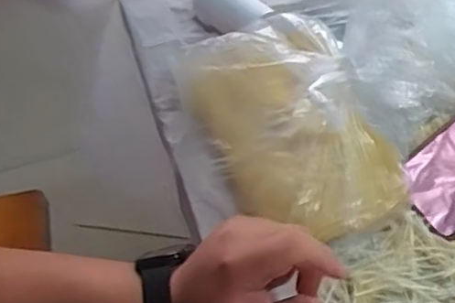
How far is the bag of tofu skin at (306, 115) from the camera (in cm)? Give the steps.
Edges: (238, 32), (344, 236)
Physical span ≈ 19.9 cm
Span in the image = √((344 − 238)² + (236 − 32)²) = 230 px
Focal length ≈ 640 px
Depth = focal length × physical span ÷ span in the image = 640 × 19.9 ÷ 230 = 55.4 cm
